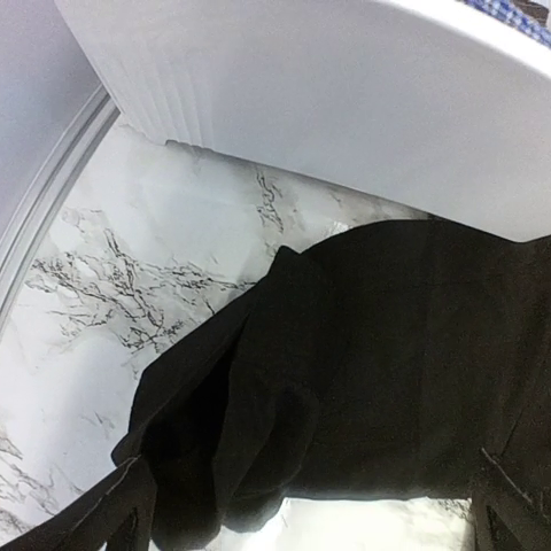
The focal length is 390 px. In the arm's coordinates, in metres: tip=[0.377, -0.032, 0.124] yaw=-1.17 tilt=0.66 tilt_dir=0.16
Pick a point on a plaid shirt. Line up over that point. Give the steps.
Plaid shirt: at (543, 37)
Spot straight below the gripper: (275, 421)
Gap right in the picture: about 0.076 m
Gap up in the picture: about 0.134 m
Picture right, in the arm's axes = (cos(yaw), sin(yaw)) = (cos(-1.17), sin(-1.17)) = (0.390, -0.921)
Picture up, in the arm's axes = (-sin(yaw), cos(yaw)) = (0.921, 0.390)
Move = gap right * picture right + gap up * picture up = 0.076 * (0.390, -0.921) + 0.134 * (0.921, 0.390) = (0.153, -0.018) m
New position = tip + move = (0.377, -0.032) + (0.153, -0.018) = (0.530, -0.050) m
Length of the move = sqrt(0.153^2 + (-0.018)^2) = 0.154 m
Lined up before moving (within 0.02 m)? 0.154 >= 0.02, so no
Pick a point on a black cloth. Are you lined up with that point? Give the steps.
Black cloth: at (402, 361)
Spot straight below the gripper: (275, 421)
Gap right in the picture: about 0.076 m
Gap up in the picture: about 0.033 m
Picture right, in the arm's axes = (cos(yaw), sin(yaw)) = (cos(-1.17), sin(-1.17)) = (0.390, -0.921)
Picture up, in the arm's axes = (-sin(yaw), cos(yaw)) = (0.921, 0.390)
Move = gap right * picture right + gap up * picture up = 0.076 * (0.390, -0.921) + 0.033 * (0.921, 0.390) = (0.060, -0.057) m
New position = tip + move = (0.377, -0.032) + (0.060, -0.057) = (0.437, -0.089) m
Length of the move = sqrt(0.060^2 + (-0.057)^2) = 0.083 m
Lined up (within 0.02 m)? 0.083 >= 0.02, so no
